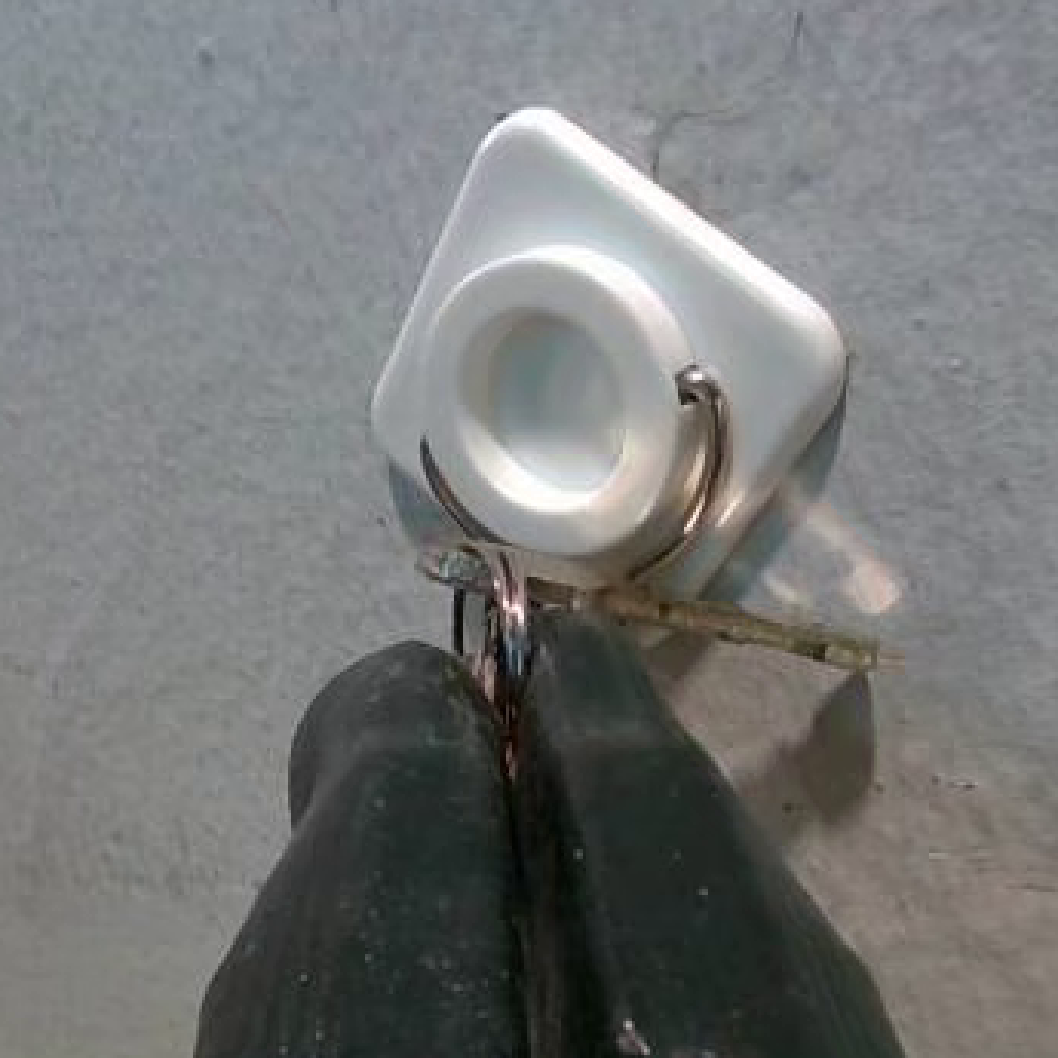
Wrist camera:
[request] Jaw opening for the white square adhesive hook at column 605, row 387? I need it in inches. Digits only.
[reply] 1.7
